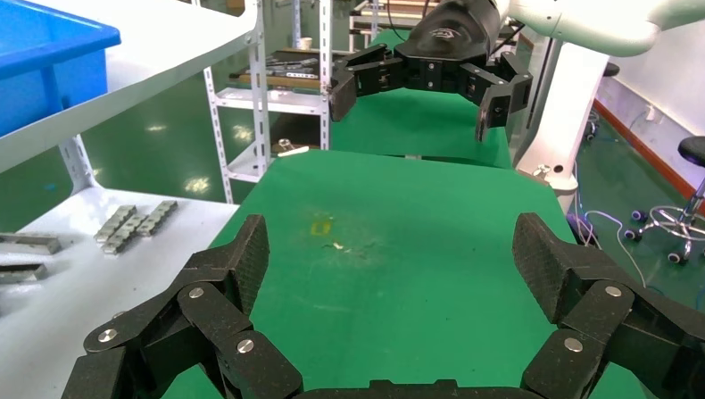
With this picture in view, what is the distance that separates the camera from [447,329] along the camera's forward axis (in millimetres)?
472

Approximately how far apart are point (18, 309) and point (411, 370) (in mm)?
563

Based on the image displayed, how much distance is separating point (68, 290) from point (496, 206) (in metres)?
0.71

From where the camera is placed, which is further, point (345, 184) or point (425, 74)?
point (345, 184)

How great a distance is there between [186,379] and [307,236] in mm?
257

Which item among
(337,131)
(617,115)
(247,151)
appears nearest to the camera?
(337,131)

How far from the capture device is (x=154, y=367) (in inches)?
3.96

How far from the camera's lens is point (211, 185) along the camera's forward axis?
78.58 inches

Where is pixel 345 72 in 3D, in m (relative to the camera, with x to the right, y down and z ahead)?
(-0.005, -0.095, 0.291)

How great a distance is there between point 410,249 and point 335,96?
14.33 inches

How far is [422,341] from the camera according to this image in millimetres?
458

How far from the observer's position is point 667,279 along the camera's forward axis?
1.55 m

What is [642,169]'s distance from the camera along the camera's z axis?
2249mm

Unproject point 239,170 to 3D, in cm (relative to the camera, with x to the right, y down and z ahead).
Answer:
(-42.3, -10.7, 147.1)

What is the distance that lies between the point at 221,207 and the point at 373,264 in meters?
0.40

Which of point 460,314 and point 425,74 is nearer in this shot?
point 425,74

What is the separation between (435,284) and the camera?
1.752 feet

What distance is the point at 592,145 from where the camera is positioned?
2474 millimetres

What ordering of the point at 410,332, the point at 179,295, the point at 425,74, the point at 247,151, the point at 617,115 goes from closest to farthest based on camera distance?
the point at 179,295, the point at 425,74, the point at 410,332, the point at 247,151, the point at 617,115

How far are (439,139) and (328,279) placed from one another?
2.642 feet

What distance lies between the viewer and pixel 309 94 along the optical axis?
53.02 inches

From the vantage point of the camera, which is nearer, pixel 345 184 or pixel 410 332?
pixel 410 332

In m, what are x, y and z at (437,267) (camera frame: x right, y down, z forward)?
(0.124, 0.099, 0.560)
